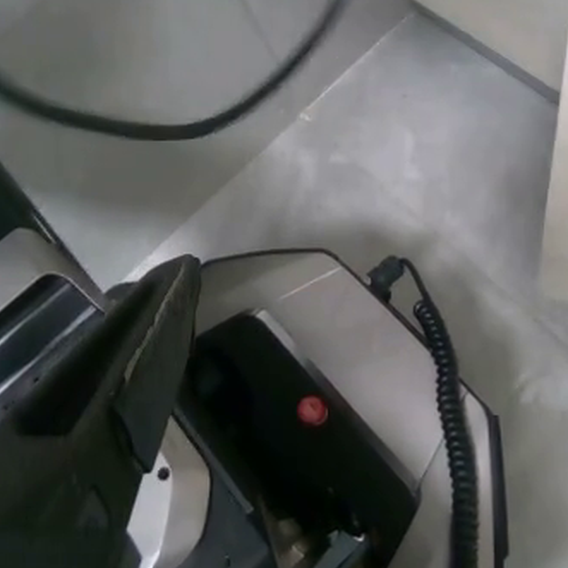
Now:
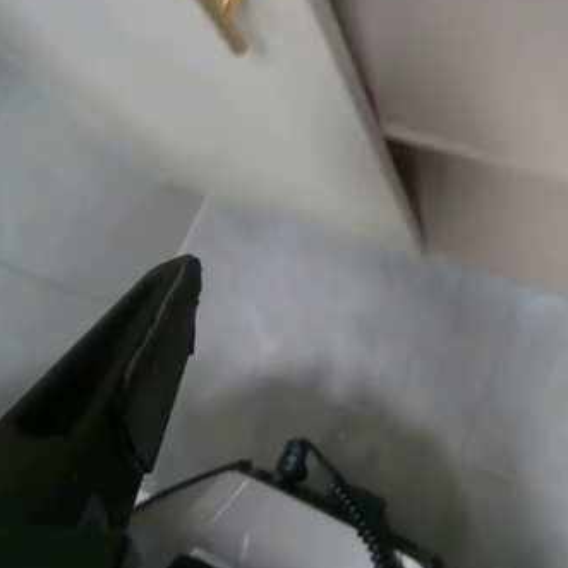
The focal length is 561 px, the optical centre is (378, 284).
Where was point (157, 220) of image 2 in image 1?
[354, 13]
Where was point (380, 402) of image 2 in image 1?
[497, 263]
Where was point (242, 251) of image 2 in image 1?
[418, 80]
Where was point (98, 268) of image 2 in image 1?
[290, 28]
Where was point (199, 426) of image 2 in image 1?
[312, 225]
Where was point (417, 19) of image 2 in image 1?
out of view
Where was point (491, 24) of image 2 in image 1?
out of view
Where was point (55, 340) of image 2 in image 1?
[227, 78]
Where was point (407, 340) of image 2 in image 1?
[550, 215]
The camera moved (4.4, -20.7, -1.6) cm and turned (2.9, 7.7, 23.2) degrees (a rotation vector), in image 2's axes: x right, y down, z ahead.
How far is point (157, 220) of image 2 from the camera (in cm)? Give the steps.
Same point in image 1: (354, 13)
Lens distortion: small
With the camera's turn undone = (354, 13) rotated by (-2.9, -7.7, -23.2) degrees = (180, 86)
Parallax in y = 86 - 220 = -134 px
Pixels from centre = 86 - 284 = -198 px
Depth = (focal length * move down - pixels from centre * move ahead) / parallax = (561 * (-20.7) - (-198) * (-1.6)) / (-134) = (-11612.7 - 316.8) / (-134) = -11929.5 / (-134) = 89.0 cm
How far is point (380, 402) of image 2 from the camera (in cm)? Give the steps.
Same point in image 1: (497, 263)
Lens distortion: small
With the camera's turn undone = (497, 263) rotated by (-2.9, -7.7, -23.2) degrees = (410, 261)
Parallax in y = 261 - 402 = -141 px
Pixels from centre = 261 - 284 = -23 px
Depth = (focal length * move down - pixels from centre * move ahead) / parallax = (561 * (-20.7) - (-23) * (-1.6)) / (-141) = (-11612.7 - 36.8) / (-141) = -11649.5 / (-141) = 82.6 cm
